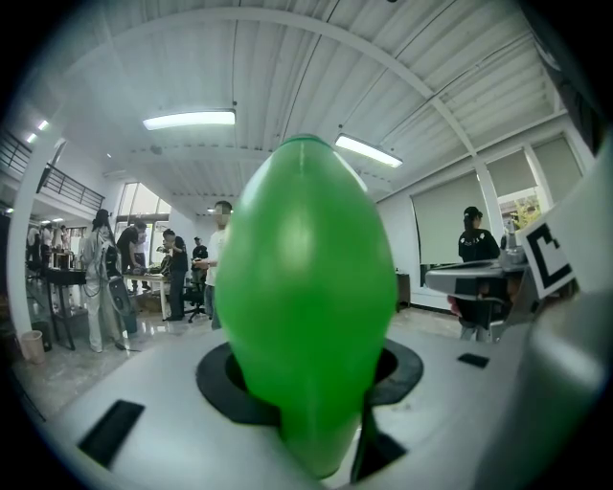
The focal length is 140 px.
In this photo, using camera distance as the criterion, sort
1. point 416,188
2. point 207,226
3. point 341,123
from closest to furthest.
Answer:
point 341,123 < point 416,188 < point 207,226

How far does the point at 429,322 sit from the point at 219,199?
562.4cm

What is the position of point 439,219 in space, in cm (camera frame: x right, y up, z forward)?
(274.3, 53.9, 241.4)

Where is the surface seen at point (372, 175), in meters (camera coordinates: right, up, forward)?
(1.397, 1.532, 2.856)

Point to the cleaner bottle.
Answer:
(307, 297)

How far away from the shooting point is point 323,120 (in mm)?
1596

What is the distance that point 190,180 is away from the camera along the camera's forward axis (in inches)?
101.98

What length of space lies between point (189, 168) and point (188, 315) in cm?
287.0

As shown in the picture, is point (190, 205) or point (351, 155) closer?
point (351, 155)

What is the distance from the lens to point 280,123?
164.5 centimetres

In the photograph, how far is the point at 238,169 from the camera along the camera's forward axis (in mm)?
2566

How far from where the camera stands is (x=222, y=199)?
3.62 meters

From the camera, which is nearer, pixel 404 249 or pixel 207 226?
pixel 404 249

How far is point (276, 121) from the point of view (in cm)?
159.2

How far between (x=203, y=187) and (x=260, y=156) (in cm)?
193.9

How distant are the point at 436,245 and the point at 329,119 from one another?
309.3 cm

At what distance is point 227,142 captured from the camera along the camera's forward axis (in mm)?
1835

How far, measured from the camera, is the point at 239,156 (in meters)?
2.02
